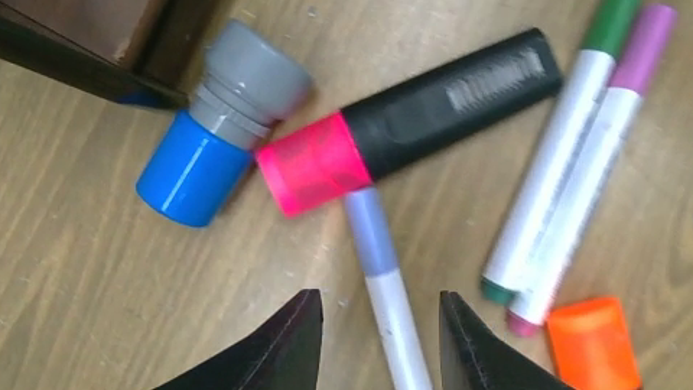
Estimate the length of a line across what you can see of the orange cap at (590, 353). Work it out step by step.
True size ≈ 2.8 cm
Opposite edges: (553, 363), (632, 342)
Size in the image = √((632 - 553)² + (363 - 342)²) = 82 px
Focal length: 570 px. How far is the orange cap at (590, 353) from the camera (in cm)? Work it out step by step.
Distance from the camera = focal length × true size / size in the image = 570 × 2.8 / 82 = 19.5 cm
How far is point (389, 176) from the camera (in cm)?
20.4
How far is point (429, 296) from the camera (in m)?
0.209
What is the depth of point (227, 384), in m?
0.085
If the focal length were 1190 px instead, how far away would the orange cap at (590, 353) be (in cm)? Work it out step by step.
Distance from the camera = focal length × true size / size in the image = 1190 × 2.8 / 82 = 40.6 cm
